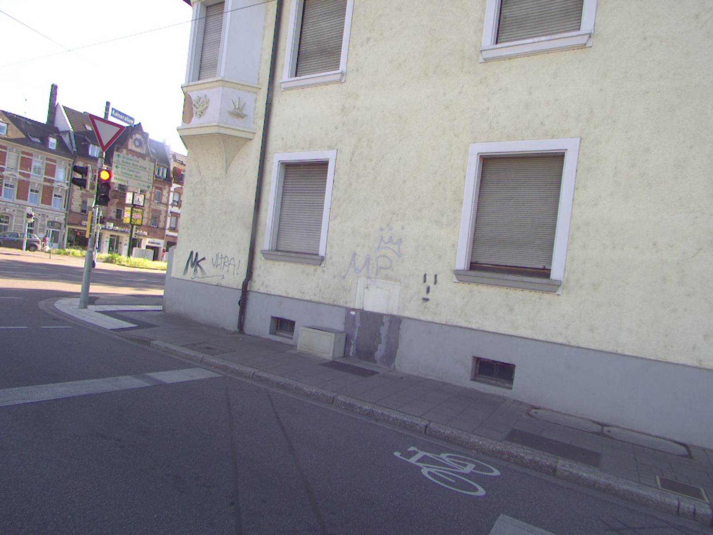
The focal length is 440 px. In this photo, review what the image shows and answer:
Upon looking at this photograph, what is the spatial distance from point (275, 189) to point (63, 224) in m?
56.8

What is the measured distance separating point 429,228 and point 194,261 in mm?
5654

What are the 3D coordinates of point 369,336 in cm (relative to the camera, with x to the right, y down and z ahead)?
(22, 113, 745)

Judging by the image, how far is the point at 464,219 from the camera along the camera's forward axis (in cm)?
687

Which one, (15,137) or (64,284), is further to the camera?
(15,137)

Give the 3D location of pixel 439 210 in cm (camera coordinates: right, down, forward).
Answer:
(133, -88, 708)

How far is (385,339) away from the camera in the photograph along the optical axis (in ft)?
24.0

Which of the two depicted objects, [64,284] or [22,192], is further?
[22,192]

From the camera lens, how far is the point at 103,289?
15.4 m

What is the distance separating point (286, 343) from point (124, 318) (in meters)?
3.82

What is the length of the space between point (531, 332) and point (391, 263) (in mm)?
2418

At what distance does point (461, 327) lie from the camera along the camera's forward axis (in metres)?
6.74

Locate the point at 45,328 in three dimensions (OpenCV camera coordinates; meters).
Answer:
(-5.40, 1.02, 7.53)

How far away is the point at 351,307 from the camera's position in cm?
778

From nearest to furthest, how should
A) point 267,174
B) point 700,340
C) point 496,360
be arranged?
point 700,340
point 496,360
point 267,174

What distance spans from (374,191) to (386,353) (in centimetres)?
268

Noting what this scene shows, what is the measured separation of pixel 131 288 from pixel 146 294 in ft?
6.90

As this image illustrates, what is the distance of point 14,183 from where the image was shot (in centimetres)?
4927

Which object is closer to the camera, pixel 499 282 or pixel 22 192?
pixel 499 282

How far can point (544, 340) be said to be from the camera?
617 cm

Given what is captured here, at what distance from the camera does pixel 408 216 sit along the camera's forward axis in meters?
7.36

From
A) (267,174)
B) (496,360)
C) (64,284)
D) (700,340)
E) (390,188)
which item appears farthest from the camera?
(64,284)

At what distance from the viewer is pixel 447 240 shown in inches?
275
